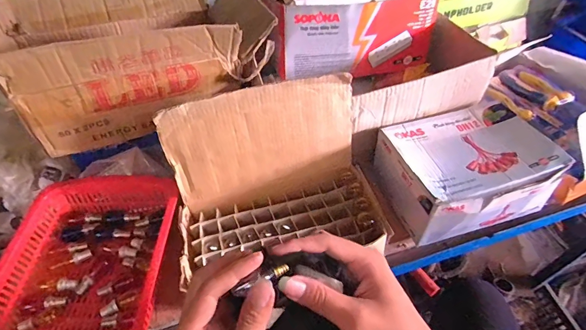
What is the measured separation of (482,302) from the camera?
957 millimetres

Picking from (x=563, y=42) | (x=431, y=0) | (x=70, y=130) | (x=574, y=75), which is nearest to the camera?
(x=70, y=130)

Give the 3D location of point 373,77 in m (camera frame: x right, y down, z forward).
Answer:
(0.146, -0.157, 0.643)

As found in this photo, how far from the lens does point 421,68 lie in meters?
0.609

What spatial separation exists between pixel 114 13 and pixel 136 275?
0.364 metres

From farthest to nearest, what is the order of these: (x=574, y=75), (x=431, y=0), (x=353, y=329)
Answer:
(x=574, y=75), (x=431, y=0), (x=353, y=329)

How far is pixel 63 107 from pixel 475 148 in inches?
21.20

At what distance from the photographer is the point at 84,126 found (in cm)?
46.2

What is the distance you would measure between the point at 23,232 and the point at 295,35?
0.471 m

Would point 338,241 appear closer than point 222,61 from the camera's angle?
Yes

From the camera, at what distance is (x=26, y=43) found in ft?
1.537

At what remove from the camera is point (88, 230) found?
1.708 feet

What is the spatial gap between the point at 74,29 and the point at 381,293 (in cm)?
51.5

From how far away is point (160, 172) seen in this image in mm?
535

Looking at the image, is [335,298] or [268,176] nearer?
[335,298]

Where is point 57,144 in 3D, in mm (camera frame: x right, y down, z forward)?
(-307, -27, 461)

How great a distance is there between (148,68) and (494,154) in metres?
0.466

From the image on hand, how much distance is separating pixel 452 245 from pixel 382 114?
0.216m

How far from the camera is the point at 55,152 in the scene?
1.534 ft

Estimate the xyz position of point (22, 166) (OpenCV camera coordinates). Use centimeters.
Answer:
(-39.9, 0.2, 52.1)

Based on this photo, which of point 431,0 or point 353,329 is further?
point 431,0

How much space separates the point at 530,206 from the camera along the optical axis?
515 millimetres

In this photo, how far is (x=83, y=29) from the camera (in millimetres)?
493
